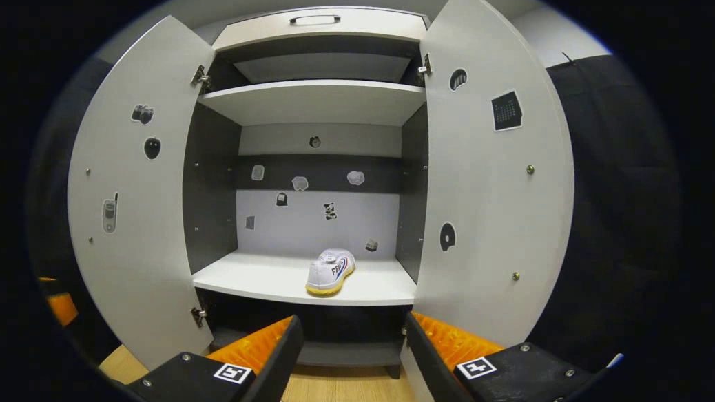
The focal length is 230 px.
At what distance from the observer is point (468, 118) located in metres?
0.225

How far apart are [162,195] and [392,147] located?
587 mm

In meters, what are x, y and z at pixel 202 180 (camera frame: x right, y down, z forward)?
(-0.358, -0.060, 0.414)

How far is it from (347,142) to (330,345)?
0.617m

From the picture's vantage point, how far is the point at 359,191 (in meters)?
0.626

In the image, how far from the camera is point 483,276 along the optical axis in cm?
18.6

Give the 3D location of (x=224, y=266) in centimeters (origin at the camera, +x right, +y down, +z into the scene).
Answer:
(-33.1, 18.0, 45.2)

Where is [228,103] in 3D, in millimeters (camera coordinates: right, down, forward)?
(-295, -265, 398)

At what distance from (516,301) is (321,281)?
1.030ft

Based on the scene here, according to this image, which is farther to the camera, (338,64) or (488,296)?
(338,64)

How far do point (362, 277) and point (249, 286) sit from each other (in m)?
0.250

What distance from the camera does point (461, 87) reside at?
228mm

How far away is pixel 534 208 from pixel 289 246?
619 mm

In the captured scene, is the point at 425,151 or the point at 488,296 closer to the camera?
the point at 488,296

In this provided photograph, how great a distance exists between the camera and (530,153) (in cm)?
13.3

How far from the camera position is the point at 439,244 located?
0.995ft

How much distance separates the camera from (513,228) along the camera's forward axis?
15.3 centimetres

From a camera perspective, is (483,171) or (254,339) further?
(483,171)

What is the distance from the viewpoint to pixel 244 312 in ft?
1.663

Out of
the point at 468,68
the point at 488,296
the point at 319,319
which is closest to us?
the point at 488,296

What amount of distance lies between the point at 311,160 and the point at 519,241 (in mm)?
565

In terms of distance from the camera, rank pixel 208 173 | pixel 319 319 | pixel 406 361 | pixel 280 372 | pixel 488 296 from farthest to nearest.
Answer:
pixel 319 319 > pixel 208 173 > pixel 406 361 > pixel 488 296 > pixel 280 372

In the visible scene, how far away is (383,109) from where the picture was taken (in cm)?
48.2
